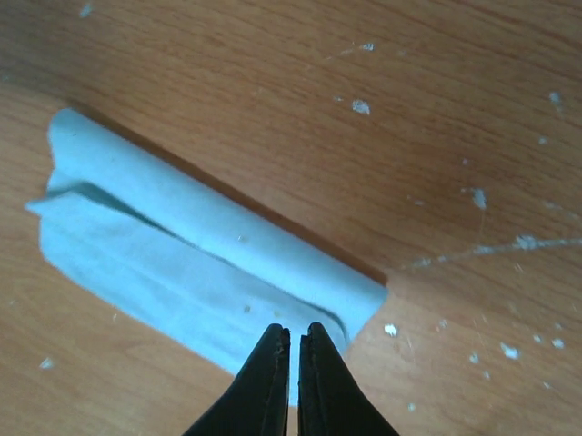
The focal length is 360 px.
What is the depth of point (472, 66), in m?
0.11
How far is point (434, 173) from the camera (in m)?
0.12
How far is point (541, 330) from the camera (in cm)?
12.0
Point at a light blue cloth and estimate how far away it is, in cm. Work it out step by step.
Position in the image: (160, 245)
Opposite edges: (49, 183), (343, 350)
Size in the image = √((343 − 49)² + (350 − 183)²) = 338 px
Physical size ≈ 13.4 cm
Depth = focal length × physical size / size in the image = 360 × 13.4 / 338 = 14.3 cm
